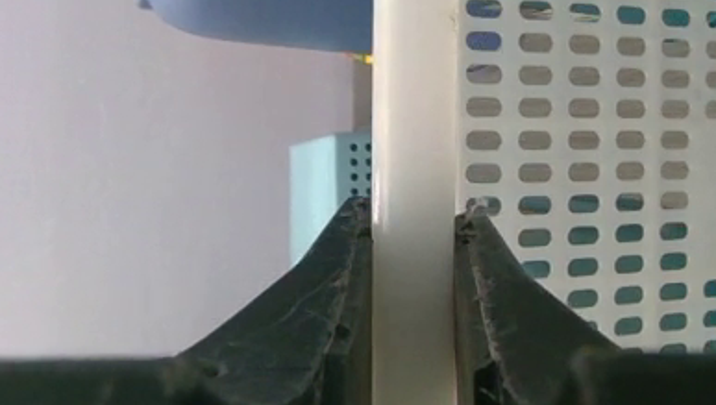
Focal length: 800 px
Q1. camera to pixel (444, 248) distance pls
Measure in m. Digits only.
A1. 0.121

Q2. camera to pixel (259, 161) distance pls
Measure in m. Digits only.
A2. 1.065

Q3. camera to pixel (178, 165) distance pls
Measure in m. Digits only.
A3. 1.033

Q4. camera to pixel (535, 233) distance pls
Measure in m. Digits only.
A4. 0.240

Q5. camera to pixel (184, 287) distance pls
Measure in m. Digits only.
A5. 1.052

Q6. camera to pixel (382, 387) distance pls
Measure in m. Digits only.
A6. 0.121

